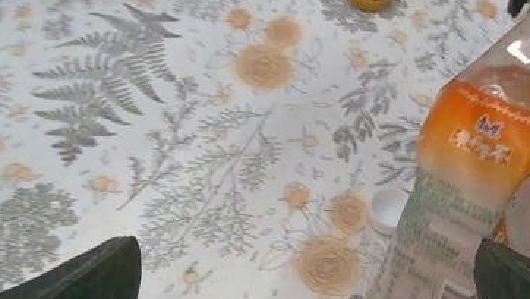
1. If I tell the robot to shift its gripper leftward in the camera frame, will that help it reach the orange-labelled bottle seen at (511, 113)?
no
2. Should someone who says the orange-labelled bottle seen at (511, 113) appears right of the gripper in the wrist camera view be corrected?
no
